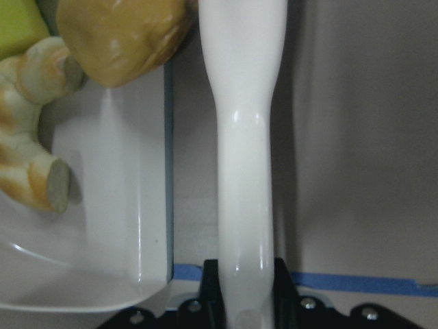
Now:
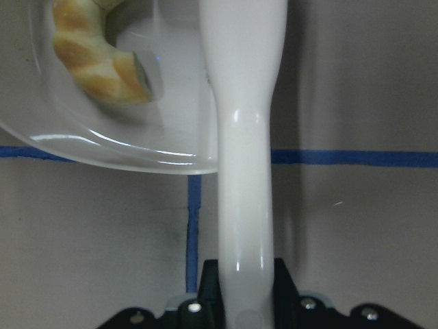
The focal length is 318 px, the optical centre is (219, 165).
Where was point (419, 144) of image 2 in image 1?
[369, 267]
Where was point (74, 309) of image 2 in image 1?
out of view
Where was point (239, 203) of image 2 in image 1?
moved
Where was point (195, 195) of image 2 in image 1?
hidden
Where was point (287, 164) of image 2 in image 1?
hidden
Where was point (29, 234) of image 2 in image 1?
out of view
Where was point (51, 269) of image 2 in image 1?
out of view
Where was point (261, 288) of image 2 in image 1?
moved
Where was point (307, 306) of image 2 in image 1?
on the gripper
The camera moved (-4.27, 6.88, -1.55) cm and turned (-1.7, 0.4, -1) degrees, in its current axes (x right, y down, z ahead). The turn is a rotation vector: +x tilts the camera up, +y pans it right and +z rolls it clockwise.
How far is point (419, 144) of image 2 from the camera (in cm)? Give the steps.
In image 1: (369, 267)
Lens distortion: small
Without the rotation = (369, 267) rotated by (1.7, -0.4, 1) degrees = (363, 259)
Shift in y = 259 − 144 = 115 px
Pixels from centre = 259 − 165 = 94 px
Depth = (focal length × move down − pixels from centre × move ahead) / shift = (318 × 6.88 − 94 × (-1.55)) / 115 = (2187.84 − (-145.7)) / 115 = 2333.54 / 115 = 20.3 cm
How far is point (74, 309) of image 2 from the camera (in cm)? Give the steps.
In image 1: out of view, so can't triangulate
Depth by eye ≈ 25.4 cm
